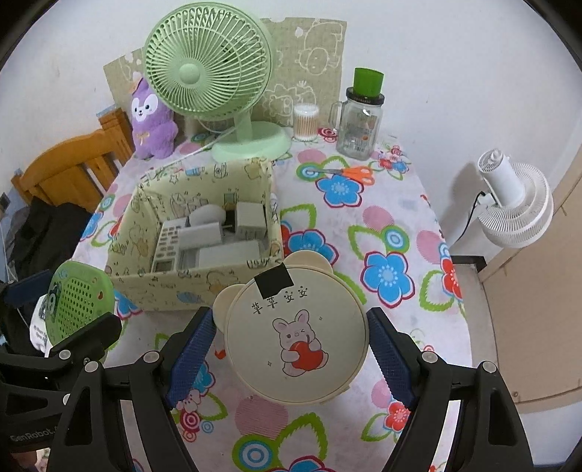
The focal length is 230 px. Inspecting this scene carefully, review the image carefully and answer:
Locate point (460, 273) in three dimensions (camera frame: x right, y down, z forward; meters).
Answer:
(1.013, 0.203, 1.071)

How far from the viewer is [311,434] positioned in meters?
0.176

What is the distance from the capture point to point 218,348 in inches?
9.29

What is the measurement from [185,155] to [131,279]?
1.253 ft

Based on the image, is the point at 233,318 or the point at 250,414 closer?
the point at 233,318

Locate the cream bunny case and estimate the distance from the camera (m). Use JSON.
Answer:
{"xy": [296, 338], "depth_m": 0.103}

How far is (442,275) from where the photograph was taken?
28.6 cm

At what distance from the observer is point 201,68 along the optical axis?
230 mm

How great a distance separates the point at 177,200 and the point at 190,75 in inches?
7.27

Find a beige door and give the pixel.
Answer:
(545,293)

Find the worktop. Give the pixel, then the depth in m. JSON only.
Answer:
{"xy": [385, 204], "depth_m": 0.367}

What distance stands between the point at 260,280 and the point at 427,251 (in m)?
0.301

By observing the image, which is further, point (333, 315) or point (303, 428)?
point (303, 428)

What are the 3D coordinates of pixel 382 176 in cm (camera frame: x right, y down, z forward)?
(18.0, -12.0, 41.4)

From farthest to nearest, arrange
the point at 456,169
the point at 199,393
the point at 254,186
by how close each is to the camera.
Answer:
the point at 456,169, the point at 254,186, the point at 199,393

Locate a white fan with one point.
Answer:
(515, 204)

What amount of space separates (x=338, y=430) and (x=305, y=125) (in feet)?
1.733

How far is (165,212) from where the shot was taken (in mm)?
309

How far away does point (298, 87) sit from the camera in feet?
1.471

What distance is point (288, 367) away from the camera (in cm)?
9.7

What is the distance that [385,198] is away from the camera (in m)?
0.377
